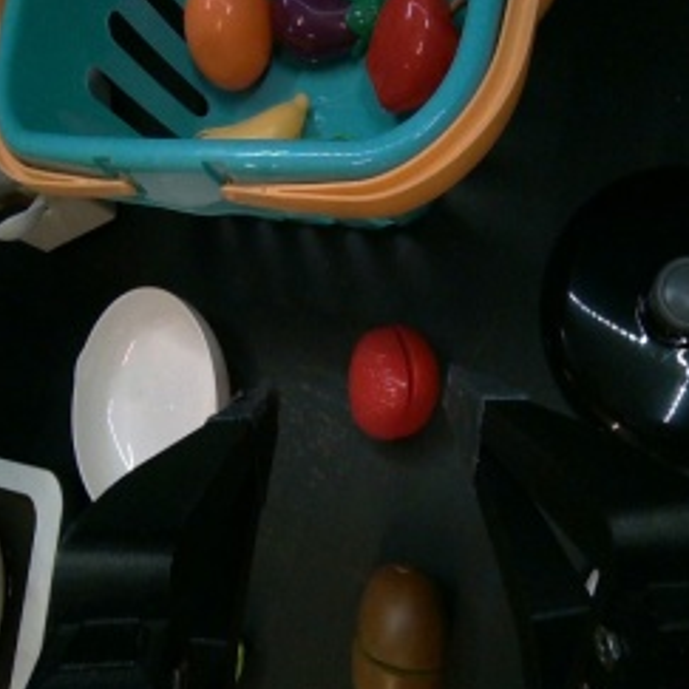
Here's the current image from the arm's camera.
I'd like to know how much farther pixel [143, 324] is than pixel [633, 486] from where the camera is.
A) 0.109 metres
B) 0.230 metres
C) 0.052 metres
B) 0.230 metres
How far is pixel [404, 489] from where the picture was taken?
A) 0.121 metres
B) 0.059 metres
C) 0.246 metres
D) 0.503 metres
C) 0.246 metres
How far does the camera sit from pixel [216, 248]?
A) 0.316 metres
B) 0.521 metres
A) 0.316 metres
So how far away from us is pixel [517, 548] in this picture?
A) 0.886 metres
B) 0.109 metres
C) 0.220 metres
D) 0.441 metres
B) 0.109 metres
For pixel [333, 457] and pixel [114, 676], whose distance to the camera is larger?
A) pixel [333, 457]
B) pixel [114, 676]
A) pixel [333, 457]
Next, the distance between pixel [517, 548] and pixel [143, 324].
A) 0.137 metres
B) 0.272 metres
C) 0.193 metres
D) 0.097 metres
B) 0.272 metres
